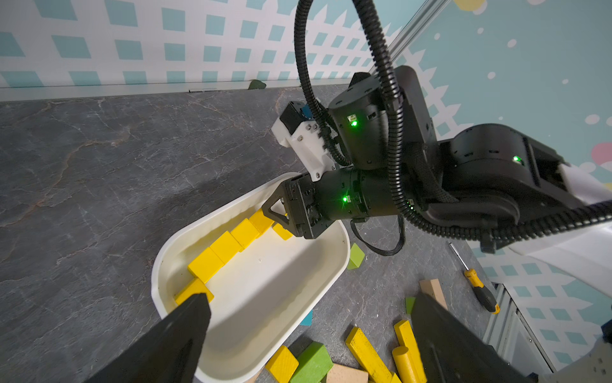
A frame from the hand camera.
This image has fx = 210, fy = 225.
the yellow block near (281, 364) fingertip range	23.2 centimeters
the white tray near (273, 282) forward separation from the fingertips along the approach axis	16.2 centimeters
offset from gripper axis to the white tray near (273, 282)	left: 5.3 centimeters; down: 17.7 centimeters
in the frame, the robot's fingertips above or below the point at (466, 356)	above
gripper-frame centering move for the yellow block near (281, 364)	left: 3.4 centimeters; down: 21.6 centimeters
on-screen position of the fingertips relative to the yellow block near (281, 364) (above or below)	above
